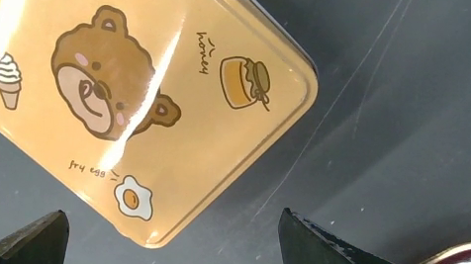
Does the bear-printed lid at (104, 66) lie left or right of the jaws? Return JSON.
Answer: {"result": "left"}
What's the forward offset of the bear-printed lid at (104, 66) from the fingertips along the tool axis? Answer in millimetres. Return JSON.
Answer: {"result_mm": 55}
